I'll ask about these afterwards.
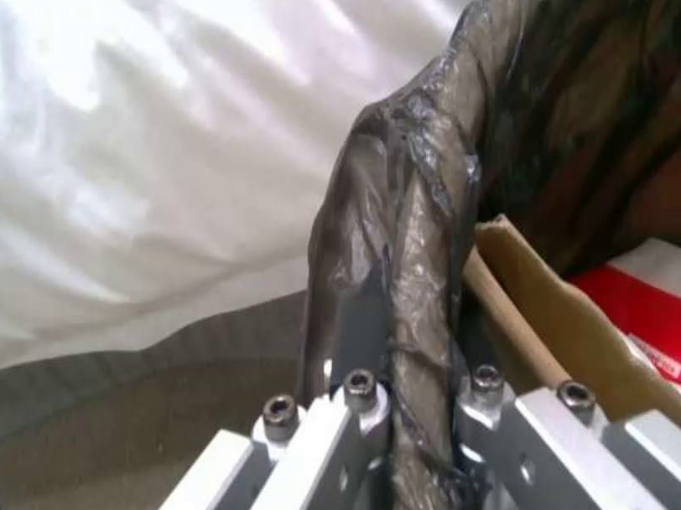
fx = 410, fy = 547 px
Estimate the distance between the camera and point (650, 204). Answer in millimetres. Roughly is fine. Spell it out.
Two hundred ten millimetres.
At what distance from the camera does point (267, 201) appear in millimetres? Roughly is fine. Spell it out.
Two hundred ninety-six millimetres.
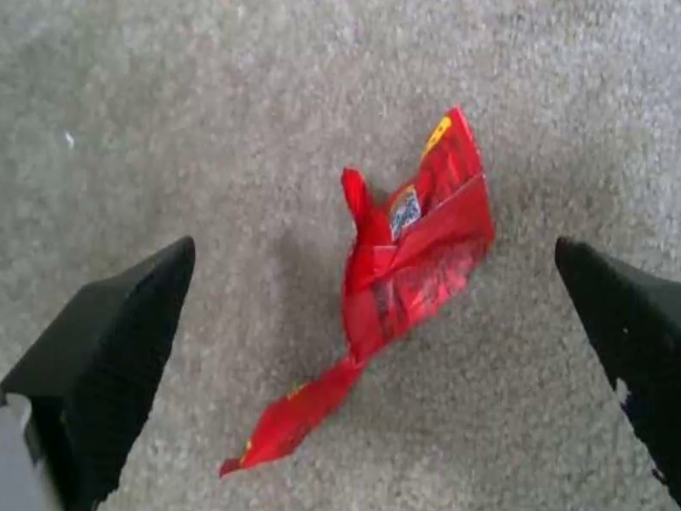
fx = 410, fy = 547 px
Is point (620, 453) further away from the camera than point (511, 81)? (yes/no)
No.
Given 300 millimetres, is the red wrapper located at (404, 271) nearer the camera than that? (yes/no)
Yes.
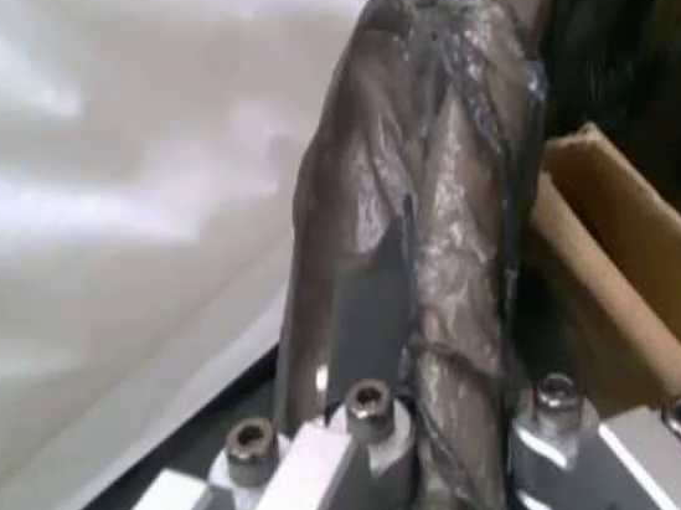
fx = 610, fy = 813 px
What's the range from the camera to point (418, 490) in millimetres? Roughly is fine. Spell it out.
Ninety-eight millimetres.
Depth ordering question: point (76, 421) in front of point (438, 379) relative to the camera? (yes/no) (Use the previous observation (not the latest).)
Yes.
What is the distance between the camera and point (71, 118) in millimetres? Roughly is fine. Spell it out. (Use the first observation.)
Two hundred sixty-five millimetres.
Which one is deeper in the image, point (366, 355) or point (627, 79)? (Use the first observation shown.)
Point (627, 79).
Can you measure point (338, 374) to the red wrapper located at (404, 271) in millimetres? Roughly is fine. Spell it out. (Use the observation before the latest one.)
Thirty-seven millimetres.
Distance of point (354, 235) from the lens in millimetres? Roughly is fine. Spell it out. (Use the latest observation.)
One hundred thirty-five millimetres.
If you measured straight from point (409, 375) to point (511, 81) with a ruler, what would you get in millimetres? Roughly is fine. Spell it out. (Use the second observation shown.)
Ninety-six millimetres.
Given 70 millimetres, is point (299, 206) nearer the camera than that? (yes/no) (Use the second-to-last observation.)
No.
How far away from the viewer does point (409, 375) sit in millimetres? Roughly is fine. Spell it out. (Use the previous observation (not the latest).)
One hundred fifty-one millimetres.
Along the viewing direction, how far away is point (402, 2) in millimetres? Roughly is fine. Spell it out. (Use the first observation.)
Two hundred fifty-three millimetres.
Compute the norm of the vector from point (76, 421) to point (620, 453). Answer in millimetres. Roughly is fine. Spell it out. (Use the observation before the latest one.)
One hundred sixty millimetres.
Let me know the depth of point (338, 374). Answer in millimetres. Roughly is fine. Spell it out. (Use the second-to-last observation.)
One hundred fifty millimetres.
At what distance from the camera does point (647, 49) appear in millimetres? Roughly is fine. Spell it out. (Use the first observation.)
One hundred fifty-three millimetres.
